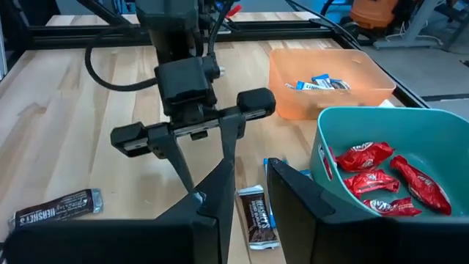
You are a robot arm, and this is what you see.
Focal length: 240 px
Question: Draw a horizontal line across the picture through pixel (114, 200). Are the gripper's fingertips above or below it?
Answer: In the picture, the gripper's fingertips are above pixel (114, 200).

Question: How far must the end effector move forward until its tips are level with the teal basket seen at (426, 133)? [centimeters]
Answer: About 21.3 cm along the axis.

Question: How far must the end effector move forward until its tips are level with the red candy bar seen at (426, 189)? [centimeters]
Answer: About 15.4 cm along the axis.

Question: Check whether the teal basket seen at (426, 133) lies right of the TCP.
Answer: yep

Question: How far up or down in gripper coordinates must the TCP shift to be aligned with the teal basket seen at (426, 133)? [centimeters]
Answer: You'd move 6.3 cm down.

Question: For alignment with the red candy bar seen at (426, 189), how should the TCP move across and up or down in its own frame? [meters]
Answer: You'd move 0.228 m right and 0.115 m down.

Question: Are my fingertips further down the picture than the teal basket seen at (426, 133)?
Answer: Yep.

